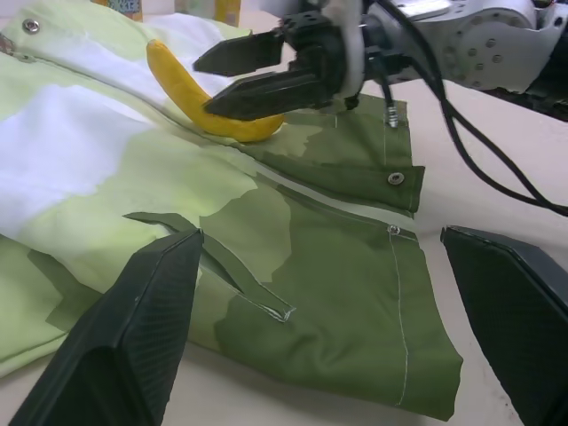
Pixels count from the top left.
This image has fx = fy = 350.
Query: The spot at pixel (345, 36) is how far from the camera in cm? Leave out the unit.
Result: 21
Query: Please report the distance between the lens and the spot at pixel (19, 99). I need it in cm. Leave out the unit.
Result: 24
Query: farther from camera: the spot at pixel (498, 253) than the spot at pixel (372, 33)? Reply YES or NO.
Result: NO
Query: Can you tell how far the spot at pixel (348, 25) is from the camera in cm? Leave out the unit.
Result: 21
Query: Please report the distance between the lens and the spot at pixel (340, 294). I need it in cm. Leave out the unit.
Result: 21
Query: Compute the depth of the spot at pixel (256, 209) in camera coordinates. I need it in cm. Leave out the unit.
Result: 23
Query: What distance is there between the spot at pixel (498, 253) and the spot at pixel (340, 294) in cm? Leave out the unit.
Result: 14
